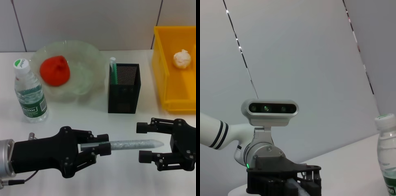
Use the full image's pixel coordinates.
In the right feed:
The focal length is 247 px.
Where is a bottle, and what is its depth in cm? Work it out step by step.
Location: (387, 154)
Opposite edges: (385, 115), (385, 183)
Apparent span = 183 - 115 = 68 px
True span ≈ 11.8 cm
Depth = focal length · true span / apparent span = 247 · 11.8 / 68 = 42.9 cm
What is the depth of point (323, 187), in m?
0.624
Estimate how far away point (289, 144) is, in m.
0.854
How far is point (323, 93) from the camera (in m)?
0.872
